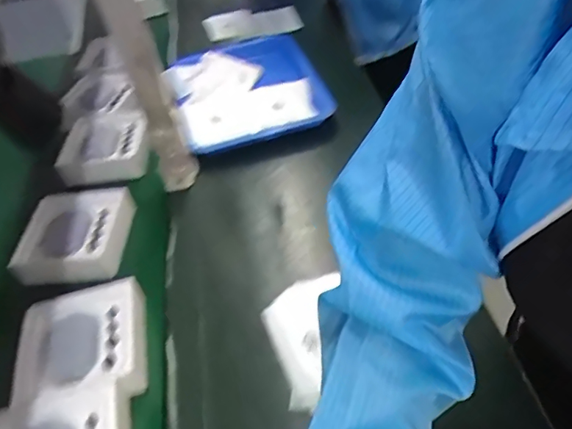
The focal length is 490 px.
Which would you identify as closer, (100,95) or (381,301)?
(381,301)

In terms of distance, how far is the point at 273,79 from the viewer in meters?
0.958

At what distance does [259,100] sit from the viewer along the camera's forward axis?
0.906 m

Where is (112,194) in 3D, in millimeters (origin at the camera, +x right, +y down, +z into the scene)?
(-271, -32, 760)

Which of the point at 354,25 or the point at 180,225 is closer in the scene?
the point at 180,225

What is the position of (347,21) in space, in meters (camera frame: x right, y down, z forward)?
(0.138, -0.434, 1.095)

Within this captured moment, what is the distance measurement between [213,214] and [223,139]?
0.159 meters

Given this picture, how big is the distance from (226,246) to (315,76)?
16.30 inches

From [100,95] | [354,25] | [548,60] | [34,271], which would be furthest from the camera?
[354,25]

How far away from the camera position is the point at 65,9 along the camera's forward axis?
2.196 ft

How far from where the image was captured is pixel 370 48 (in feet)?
3.668

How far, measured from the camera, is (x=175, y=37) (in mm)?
1220

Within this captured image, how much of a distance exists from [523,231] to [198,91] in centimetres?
76.1

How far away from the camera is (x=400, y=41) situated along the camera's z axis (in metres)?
1.090

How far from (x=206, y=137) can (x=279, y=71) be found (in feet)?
0.808

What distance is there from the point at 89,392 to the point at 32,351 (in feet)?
0.387

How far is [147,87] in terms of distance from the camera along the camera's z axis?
722 millimetres

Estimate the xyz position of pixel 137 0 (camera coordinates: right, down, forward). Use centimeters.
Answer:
(-36.0, -52.1, 118.4)

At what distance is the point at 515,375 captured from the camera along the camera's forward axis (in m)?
0.526

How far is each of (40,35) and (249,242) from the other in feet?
1.269

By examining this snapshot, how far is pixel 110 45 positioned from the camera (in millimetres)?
1119

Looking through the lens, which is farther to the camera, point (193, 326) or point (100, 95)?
point (100, 95)

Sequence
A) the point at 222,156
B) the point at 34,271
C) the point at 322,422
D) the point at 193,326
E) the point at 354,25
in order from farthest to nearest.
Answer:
the point at 354,25 → the point at 222,156 → the point at 34,271 → the point at 193,326 → the point at 322,422
